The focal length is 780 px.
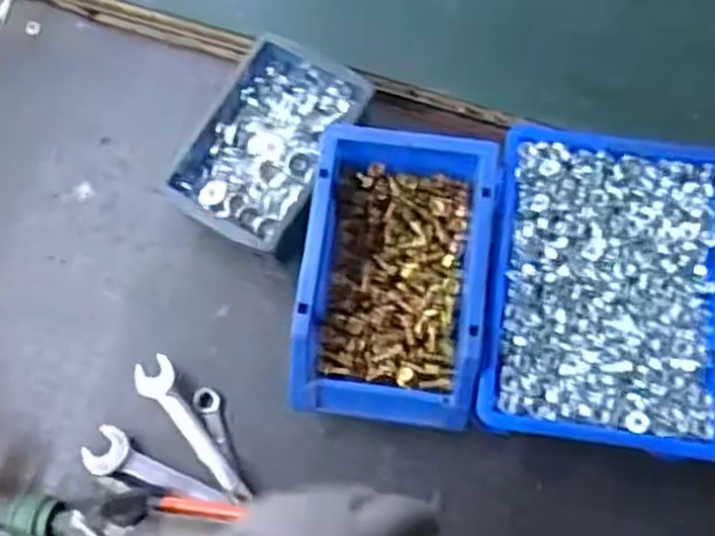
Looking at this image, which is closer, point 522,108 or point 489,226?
point 489,226

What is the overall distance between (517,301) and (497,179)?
7.8 centimetres

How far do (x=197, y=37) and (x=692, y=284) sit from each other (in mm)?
405

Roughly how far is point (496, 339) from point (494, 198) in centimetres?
8.8

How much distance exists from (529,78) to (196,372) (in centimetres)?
32.8

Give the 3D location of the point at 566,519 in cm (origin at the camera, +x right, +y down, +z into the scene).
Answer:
(13.4, 16.1, 50.3)

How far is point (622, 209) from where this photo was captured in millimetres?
505

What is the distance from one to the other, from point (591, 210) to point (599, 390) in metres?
0.115

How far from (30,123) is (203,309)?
0.205 m

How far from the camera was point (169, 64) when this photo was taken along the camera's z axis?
1.982 ft

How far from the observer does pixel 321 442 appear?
523mm

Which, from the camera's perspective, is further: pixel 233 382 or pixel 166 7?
pixel 166 7

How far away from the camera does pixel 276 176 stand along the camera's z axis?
536 millimetres

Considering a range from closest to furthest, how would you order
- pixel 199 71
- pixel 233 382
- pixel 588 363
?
1. pixel 588 363
2. pixel 233 382
3. pixel 199 71

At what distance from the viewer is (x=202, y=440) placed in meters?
0.521

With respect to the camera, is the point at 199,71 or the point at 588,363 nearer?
the point at 588,363

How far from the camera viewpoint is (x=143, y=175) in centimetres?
58.3

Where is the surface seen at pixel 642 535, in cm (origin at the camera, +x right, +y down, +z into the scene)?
(18.1, 17.0, 49.9)

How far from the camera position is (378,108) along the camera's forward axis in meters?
0.581

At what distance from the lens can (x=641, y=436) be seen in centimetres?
46.5

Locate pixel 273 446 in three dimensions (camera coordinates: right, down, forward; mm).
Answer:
(-56, 120, 524)

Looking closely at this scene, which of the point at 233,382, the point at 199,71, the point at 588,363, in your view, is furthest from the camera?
the point at 199,71

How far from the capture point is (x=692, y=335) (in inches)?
18.85
